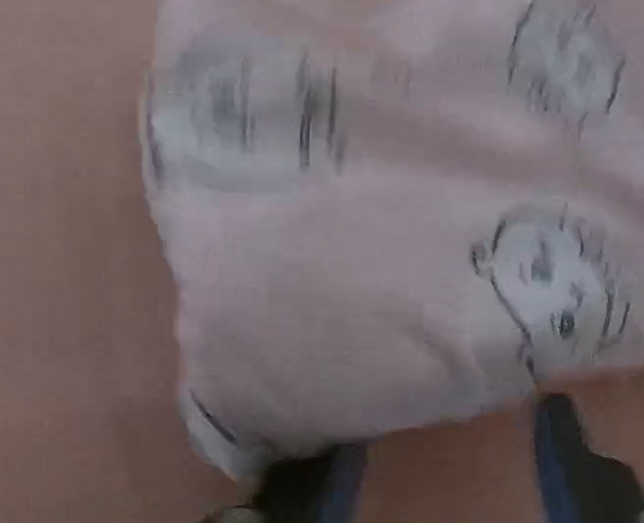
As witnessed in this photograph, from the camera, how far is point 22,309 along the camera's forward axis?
0.402 ft

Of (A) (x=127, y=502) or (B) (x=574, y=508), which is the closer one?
(B) (x=574, y=508)

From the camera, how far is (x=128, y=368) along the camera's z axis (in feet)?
0.42

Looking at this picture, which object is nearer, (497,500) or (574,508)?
(574,508)

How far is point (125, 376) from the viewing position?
127 mm

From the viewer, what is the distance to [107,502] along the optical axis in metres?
0.12

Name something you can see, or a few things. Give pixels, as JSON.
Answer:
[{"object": "small pale pink garment", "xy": [455, 189]}]

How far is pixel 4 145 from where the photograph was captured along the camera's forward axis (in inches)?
5.08

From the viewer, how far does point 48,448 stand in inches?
4.61

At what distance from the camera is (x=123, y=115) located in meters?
0.14

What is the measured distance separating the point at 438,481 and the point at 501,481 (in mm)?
20

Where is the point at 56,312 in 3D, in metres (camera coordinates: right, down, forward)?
(-0.060, 0.011, 0.125)

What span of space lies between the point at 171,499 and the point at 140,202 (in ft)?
0.22

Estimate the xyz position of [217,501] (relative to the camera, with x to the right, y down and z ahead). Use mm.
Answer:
(-25, 53, 126)

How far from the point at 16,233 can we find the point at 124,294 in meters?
0.03

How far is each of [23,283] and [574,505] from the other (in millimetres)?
118

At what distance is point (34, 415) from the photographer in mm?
118
